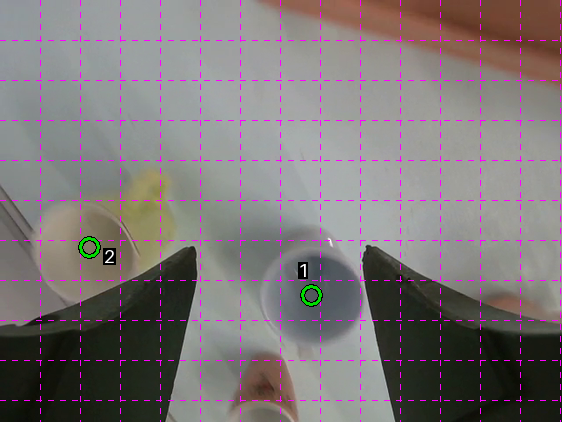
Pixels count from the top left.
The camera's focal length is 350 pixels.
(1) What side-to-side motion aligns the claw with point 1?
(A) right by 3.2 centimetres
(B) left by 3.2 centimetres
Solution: (A) right by 3.2 centimetres
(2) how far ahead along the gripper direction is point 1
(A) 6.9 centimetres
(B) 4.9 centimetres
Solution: (A) 6.9 centimetres
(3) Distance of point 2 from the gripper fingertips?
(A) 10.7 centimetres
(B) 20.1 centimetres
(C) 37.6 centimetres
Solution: (B) 20.1 centimetres
